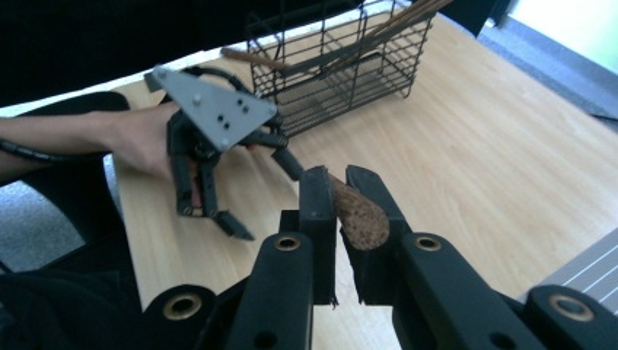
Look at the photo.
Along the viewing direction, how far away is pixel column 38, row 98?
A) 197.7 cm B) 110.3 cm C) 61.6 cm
B
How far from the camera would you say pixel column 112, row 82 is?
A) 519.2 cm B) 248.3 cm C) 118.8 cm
C
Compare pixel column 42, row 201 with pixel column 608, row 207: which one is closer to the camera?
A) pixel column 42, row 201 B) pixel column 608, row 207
B
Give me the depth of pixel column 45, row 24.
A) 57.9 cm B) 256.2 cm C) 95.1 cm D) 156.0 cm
C
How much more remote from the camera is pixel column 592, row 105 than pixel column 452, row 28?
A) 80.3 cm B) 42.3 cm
A
